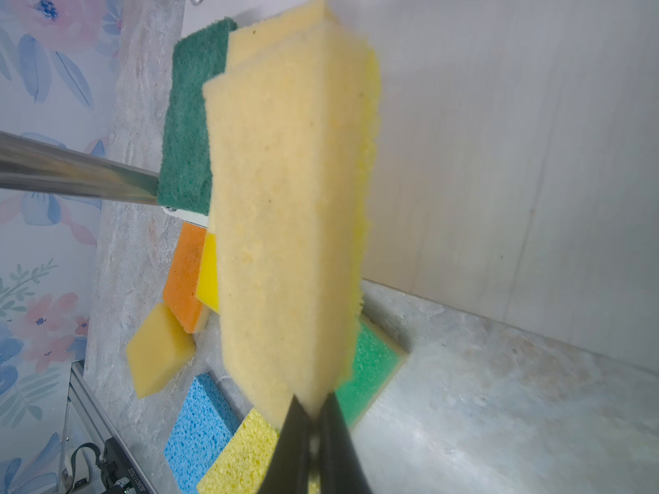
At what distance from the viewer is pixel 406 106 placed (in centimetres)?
13.1

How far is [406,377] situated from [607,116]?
0.16 meters

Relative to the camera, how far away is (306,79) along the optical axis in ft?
0.21

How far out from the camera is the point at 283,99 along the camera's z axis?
2.83 inches

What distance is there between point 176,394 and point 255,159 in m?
0.36

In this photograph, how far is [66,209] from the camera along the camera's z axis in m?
0.48

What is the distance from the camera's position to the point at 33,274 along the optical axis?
45.9cm

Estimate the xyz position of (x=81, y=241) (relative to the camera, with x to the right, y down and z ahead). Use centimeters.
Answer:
(-47.9, -1.0, 50.8)

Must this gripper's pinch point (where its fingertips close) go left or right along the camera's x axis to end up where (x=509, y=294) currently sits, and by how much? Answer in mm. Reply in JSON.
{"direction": "right", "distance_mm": 74}

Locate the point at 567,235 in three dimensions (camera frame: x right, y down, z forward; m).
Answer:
(0.082, -0.004, 0.100)

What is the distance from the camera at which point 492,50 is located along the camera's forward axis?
11.3cm

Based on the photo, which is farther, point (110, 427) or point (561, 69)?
point (110, 427)

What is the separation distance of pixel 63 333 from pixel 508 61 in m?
0.76

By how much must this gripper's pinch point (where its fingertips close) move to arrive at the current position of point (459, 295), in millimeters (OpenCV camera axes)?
(59, -32, 23)

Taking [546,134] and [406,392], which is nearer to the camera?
[546,134]

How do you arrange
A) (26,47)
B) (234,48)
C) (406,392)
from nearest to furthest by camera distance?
(234,48), (406,392), (26,47)

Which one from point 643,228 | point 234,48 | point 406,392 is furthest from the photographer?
point 406,392

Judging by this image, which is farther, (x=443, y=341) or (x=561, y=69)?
(x=443, y=341)

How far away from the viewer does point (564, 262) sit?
10.1 centimetres

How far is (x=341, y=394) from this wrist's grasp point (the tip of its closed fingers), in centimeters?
11.0

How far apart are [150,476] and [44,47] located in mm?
635

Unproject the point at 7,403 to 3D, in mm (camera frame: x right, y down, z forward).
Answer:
(-589, 268, 469)

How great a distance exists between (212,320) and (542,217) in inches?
11.87

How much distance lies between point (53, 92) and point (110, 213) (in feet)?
0.68

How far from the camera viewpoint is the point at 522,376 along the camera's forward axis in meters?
0.16

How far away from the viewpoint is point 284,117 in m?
0.07

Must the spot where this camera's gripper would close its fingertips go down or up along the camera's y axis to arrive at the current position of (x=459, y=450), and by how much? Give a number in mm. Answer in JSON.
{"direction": "down", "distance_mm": 67}
